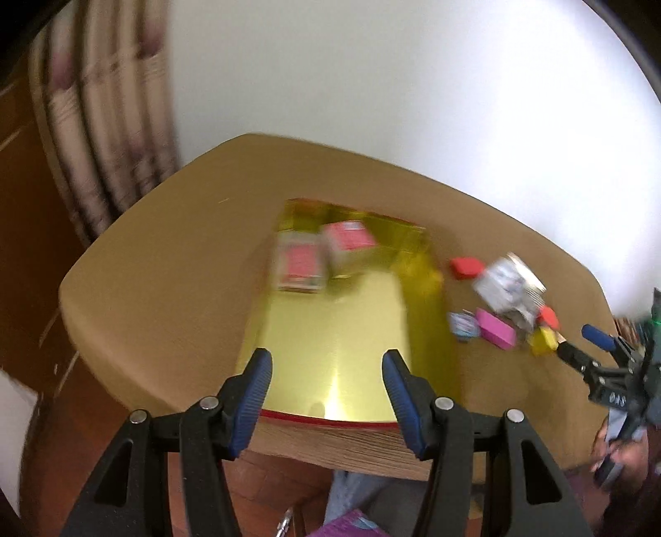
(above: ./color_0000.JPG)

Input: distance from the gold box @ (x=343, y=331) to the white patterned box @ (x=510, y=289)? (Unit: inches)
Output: 10.5
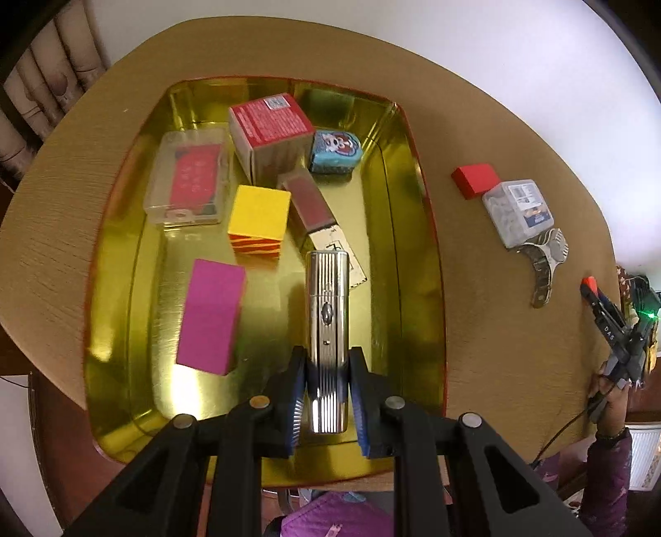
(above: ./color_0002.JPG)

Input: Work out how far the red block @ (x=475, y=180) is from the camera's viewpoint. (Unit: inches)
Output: 7.9
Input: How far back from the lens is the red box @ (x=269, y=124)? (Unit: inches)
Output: 4.9
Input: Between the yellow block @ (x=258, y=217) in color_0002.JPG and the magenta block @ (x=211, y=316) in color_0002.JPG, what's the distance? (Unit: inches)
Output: 2.3
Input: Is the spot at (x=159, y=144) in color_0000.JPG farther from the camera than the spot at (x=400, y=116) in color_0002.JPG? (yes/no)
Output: yes
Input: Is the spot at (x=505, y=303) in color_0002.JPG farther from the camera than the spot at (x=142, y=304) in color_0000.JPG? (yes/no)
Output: no
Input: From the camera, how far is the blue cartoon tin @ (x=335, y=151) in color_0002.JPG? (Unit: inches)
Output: 6.3
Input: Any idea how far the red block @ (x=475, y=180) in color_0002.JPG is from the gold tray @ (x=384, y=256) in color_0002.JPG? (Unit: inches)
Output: 5.4
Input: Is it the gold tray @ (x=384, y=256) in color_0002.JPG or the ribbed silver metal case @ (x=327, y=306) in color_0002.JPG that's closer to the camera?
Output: ribbed silver metal case
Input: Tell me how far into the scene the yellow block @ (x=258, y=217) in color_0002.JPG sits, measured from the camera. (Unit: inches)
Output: 5.0
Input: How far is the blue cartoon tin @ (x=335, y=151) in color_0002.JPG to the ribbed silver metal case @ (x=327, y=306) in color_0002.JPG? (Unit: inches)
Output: 4.5
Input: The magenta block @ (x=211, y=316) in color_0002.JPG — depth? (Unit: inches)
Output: 4.8
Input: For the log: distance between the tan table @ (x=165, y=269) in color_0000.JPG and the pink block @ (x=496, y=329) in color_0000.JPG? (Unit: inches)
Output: 17.2
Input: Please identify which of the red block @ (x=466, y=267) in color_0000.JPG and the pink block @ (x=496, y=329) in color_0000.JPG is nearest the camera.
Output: pink block
